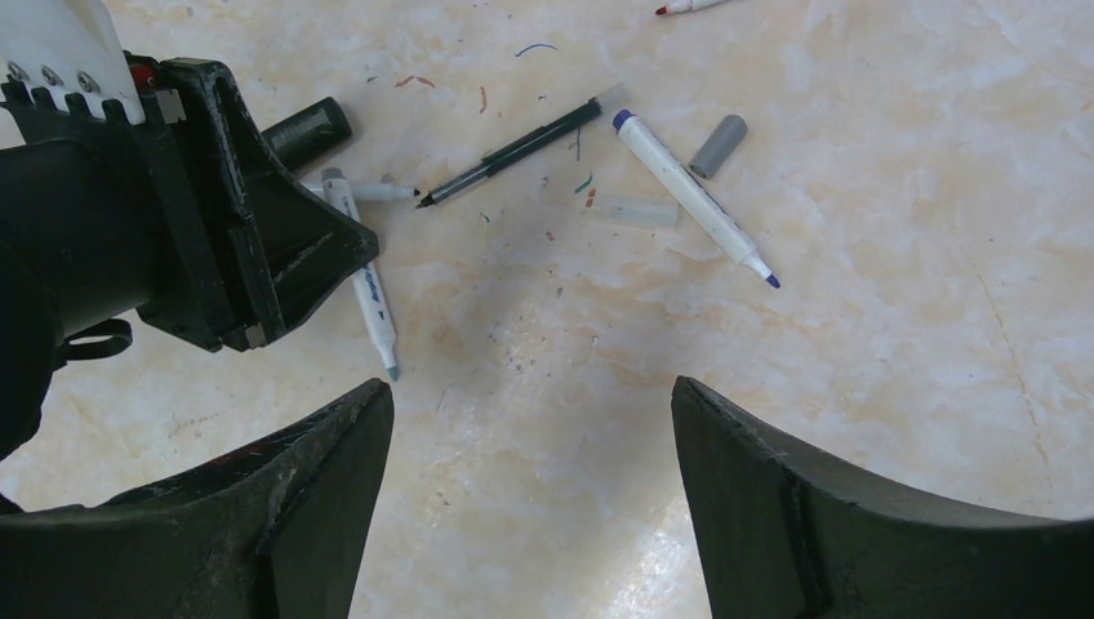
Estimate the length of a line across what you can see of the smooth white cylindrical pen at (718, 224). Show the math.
True size ≈ 11.2 cm
Edge pixels: (617, 115), (777, 288)
Size in the image = √((777 − 617)² + (288 − 115)²) = 236 px
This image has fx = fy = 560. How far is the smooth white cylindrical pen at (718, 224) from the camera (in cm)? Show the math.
Depth = focal length × true size / size in the image = 560 × 11.2 / 236 = 26.6 cm
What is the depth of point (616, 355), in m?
0.270
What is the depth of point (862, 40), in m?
0.266
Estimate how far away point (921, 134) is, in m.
0.258
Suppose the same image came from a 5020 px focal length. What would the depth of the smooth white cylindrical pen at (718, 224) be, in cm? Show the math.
Depth = focal length × true size / size in the image = 5020 × 11.2 / 236 = 238.2 cm
